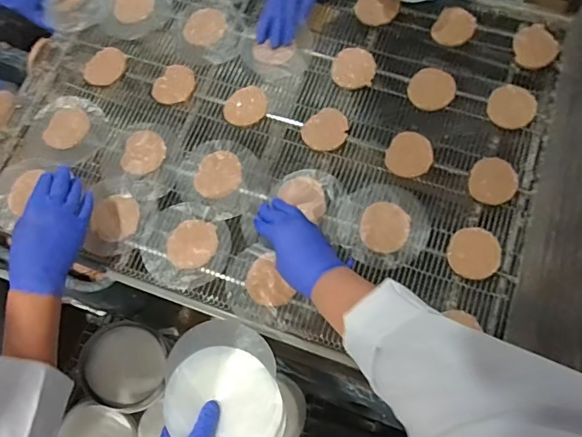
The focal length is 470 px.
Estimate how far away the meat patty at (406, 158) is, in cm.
67.4
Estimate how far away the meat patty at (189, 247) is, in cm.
65.1
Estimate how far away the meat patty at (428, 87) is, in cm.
70.4
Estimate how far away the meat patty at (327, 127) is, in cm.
69.1
